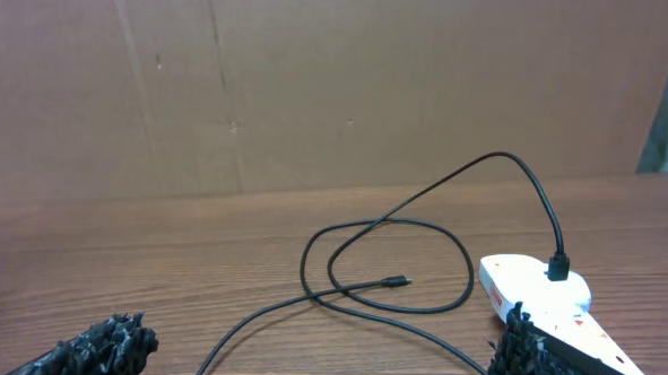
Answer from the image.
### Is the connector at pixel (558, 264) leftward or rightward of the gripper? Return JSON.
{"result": "right"}

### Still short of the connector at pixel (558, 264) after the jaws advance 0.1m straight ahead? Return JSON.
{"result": true}

